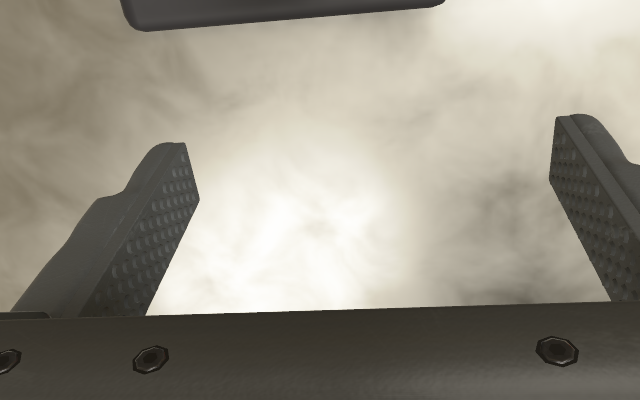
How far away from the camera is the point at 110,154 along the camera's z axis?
36.4 centimetres

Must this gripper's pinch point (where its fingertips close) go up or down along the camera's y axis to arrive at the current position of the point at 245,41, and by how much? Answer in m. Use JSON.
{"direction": "up", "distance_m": 0.076}

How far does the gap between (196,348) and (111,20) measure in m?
0.286

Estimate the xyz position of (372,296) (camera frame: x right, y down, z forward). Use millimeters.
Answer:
(37, 68, 407)

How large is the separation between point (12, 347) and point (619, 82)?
1.035 feet

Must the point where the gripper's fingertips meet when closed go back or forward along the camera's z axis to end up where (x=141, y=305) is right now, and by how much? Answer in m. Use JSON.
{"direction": "back", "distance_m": 0.034}

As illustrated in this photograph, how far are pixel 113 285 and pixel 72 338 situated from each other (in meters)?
0.038

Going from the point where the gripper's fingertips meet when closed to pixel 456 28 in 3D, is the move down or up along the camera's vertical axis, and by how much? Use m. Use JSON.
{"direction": "up", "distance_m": 0.078}

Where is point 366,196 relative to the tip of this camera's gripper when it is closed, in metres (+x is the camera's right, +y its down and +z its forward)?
(0.016, 0.009, 0.199)

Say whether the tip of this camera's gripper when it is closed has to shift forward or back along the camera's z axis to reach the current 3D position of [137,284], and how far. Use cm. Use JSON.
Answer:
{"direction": "back", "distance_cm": 3.4}

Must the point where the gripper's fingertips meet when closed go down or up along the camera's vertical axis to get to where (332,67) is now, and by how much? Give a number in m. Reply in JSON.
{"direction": "up", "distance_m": 0.062}

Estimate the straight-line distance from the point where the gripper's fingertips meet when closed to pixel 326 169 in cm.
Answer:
19.1

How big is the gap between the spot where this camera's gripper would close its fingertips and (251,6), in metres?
0.139

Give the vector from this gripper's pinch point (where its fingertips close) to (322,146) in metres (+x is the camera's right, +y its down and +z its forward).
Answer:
(-0.011, -0.021, 0.182)

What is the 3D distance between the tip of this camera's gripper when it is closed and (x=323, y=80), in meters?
0.169

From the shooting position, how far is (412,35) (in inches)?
11.96

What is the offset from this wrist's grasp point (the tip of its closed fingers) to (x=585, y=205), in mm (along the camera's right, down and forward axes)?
(47, 12, -33)

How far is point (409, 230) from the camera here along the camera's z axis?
1.223 feet

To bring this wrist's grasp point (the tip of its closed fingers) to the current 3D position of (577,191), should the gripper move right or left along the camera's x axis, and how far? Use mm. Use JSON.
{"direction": "right", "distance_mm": 48}

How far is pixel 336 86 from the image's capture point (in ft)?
1.062
